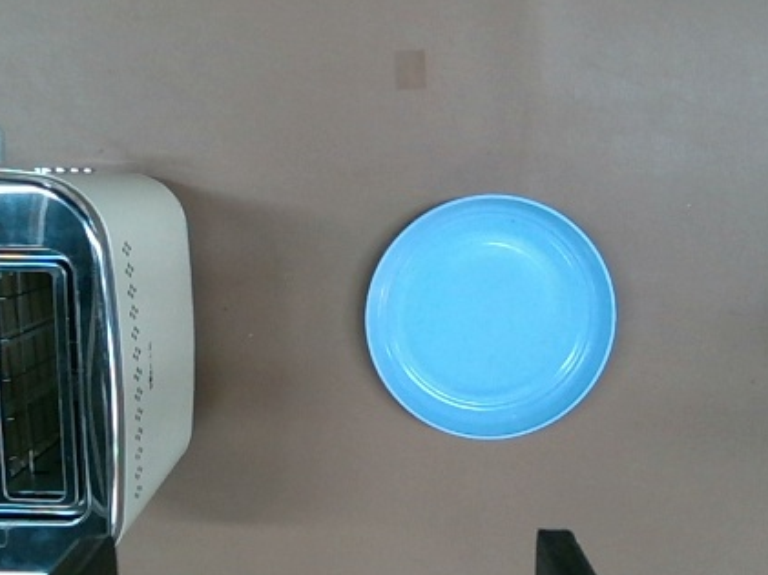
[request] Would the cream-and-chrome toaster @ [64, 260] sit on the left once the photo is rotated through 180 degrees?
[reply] no
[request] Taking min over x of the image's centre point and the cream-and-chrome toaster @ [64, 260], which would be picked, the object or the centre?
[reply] the object
